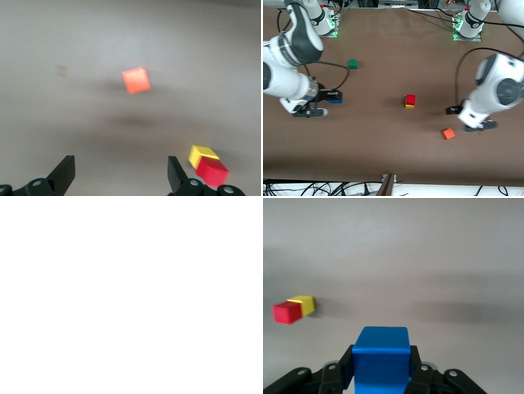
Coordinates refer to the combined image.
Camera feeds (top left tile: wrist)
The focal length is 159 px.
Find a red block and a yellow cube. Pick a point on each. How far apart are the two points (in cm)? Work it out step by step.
Red block: at (212, 172), depth ~ 35.4 cm
Yellow cube: at (202, 154), depth ~ 40.4 cm
Offset in the image plane ~ 2.4 cm
Depth offset = 40.4 - 35.4 = 5.0 cm
Distance = sqrt(offset in the image plane**2 + depth offset**2) = sqrt(2.4**2 + 5.0**2) = 5.5 cm
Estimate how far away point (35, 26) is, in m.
0.38
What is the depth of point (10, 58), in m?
0.40
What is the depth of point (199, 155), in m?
0.41
